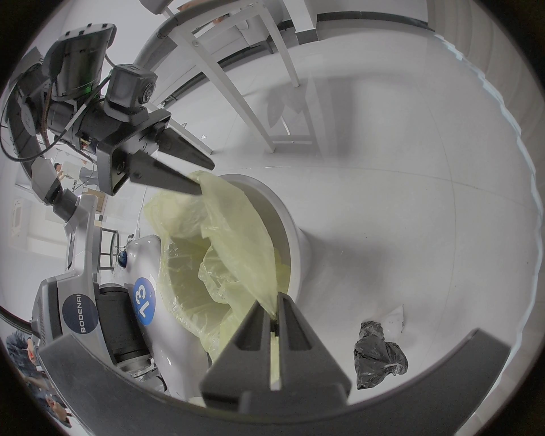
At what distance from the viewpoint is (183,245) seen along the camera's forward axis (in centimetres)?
22.7

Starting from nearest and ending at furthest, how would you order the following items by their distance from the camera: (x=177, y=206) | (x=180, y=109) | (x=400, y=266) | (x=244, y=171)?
(x=177, y=206) → (x=400, y=266) → (x=244, y=171) → (x=180, y=109)

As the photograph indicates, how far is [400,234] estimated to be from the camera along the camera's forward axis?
270 mm

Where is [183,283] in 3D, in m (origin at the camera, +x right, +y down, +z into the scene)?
(-0.145, 0.106, 0.206)

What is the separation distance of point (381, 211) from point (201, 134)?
890 mm

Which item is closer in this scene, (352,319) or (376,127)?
(352,319)

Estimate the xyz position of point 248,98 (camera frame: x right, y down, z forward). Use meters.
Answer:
(-0.118, -0.610, 0.619)

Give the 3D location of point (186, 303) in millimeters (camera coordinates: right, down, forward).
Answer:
(-131, 131, 186)

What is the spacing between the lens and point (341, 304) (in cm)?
29.3

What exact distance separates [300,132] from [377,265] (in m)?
0.443

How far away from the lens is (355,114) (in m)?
0.374

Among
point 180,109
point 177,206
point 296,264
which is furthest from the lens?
point 180,109

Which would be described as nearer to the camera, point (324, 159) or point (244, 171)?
point (324, 159)

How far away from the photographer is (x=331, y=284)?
0.315 meters

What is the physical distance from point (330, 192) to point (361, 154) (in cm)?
14.3

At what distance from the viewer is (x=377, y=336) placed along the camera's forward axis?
0.189 m

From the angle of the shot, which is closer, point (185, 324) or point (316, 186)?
point (185, 324)

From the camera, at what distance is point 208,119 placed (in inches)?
28.70

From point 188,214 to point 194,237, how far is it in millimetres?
41

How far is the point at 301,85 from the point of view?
498 mm

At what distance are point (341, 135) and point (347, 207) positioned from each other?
22.8cm

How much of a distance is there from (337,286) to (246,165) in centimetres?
46.7

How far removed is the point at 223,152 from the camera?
1.899 feet
